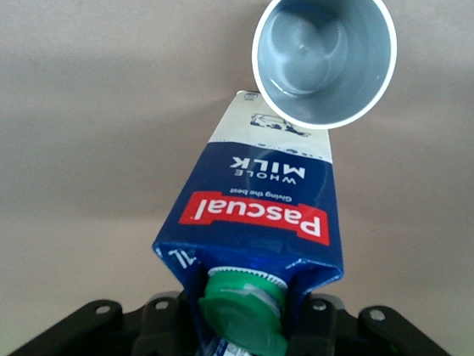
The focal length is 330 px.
Q: In the frame, is the cup to the right or to the left of the green cap at 242,304?
A: right
Q: Is the green cap at 242,304 a place that the cup reaches by moving closer to the camera or farther from the camera?
A: closer
Q: Is the green cap at 242,304 under 2.5 inches wide?
A: Yes
Q: Within the camera frame, is the green cap at 242,304 situated up or down from the cup?
A: down
